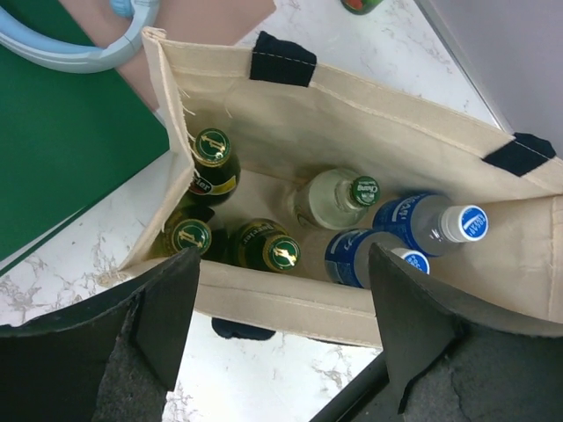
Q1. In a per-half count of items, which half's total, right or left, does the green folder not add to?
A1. Right

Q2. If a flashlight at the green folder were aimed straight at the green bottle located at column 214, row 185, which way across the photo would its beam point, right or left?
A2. Right

